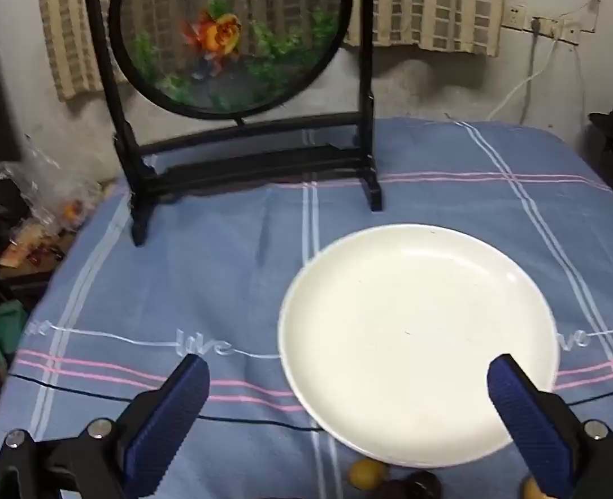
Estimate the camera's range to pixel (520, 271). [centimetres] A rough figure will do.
Approximately 31 centimetres

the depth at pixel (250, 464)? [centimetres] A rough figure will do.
Approximately 24 centimetres

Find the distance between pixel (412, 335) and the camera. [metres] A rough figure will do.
Approximately 0.31 metres

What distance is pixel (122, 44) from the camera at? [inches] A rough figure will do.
Approximately 13 inches

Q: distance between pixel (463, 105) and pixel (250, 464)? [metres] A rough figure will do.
Approximately 1.18 metres

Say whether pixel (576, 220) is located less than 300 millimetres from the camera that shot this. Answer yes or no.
No

